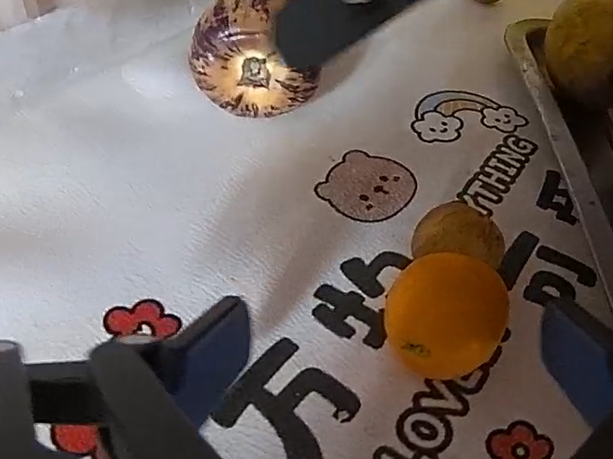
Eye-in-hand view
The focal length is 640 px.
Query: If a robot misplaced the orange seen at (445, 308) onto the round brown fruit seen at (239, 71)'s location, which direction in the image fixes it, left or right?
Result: Right
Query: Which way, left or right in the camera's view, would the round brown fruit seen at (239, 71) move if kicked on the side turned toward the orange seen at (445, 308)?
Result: Left
